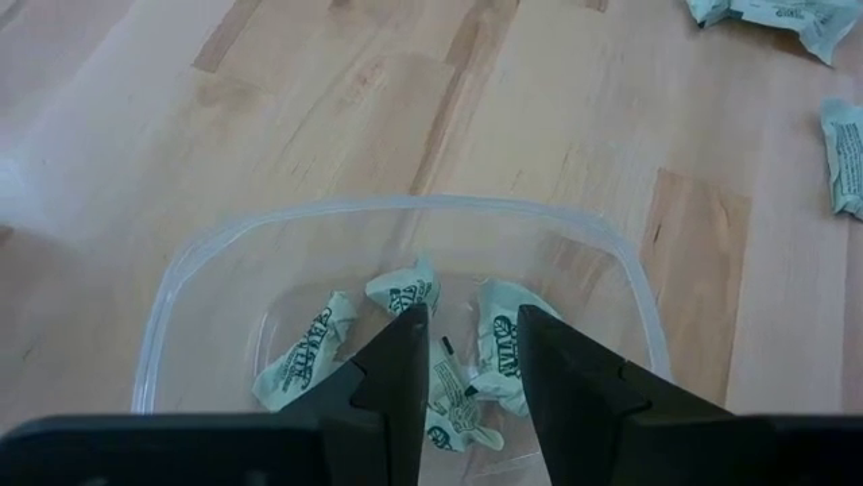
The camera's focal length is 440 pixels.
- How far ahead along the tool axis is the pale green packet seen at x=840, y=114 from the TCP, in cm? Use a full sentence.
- Only counting the approach direction, the pale green packet seen at x=840, y=114 is forward of the fingertip plane by 12 cm.
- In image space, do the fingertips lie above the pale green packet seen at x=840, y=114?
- No.
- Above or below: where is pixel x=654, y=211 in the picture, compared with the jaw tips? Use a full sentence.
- In the picture, pixel x=654, y=211 is above the jaw tips.
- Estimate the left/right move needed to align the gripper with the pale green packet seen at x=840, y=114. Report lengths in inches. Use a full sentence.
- Seen from the wrist camera, the pale green packet seen at x=840, y=114 is offset from the fingertips by 7 in to the right.
